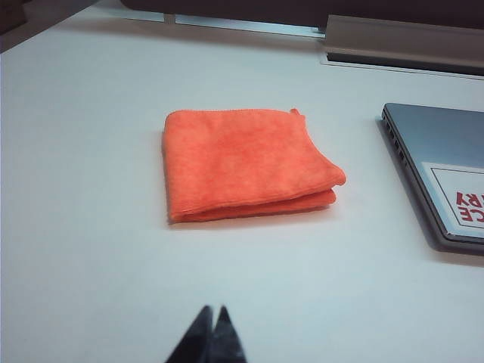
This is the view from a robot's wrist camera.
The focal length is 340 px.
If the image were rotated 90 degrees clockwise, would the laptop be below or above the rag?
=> below
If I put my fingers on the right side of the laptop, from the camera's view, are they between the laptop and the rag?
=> no
